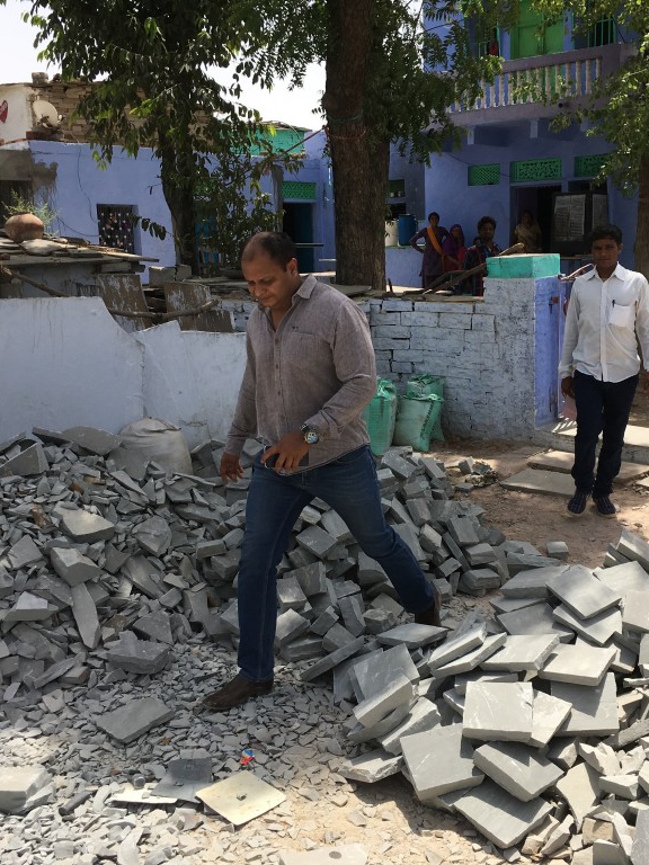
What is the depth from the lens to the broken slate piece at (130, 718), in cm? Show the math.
Opposite edges: (106, 734), (165, 704)
Actual size across the view ≈ 27.7 cm
Apparent size = √((165 - 106)² + (734 - 704)²) = 66 px
Focal length ≈ 880 px
Depth = focal length · actual size / apparent size = 880 · 27.7 / 66 = 369.3 cm
